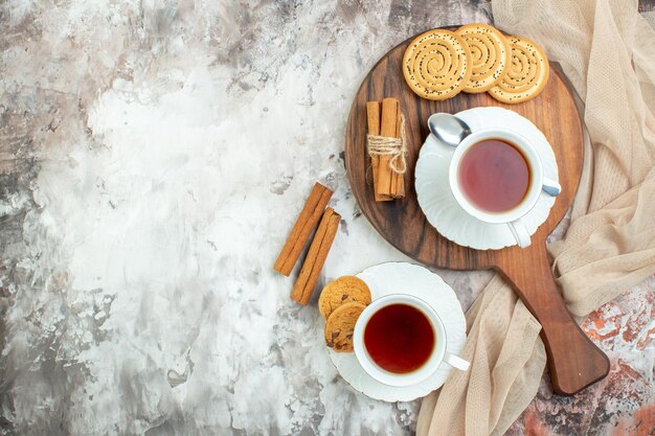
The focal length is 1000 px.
### Kindly provide the distance between the white saucer at (445,198) and the round sugar cookie at (436,65).
134 millimeters

### Guess how far the white teacup at (531,191) is from the lens.
948 millimeters

### Camera-to-round sugar cookie at (436,65) range?
993 millimeters

